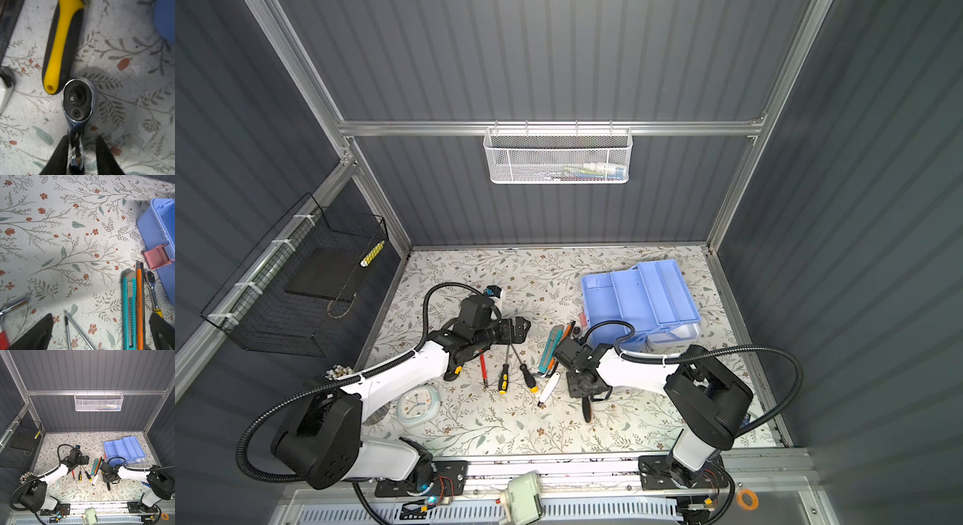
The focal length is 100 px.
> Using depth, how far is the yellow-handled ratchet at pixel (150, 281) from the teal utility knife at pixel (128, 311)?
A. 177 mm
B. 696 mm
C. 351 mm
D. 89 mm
D.
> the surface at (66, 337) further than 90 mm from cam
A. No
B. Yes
B.
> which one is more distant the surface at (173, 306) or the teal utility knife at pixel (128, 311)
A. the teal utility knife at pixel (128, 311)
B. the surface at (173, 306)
B.
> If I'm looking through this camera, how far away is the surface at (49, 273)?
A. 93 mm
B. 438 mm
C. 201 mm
C.
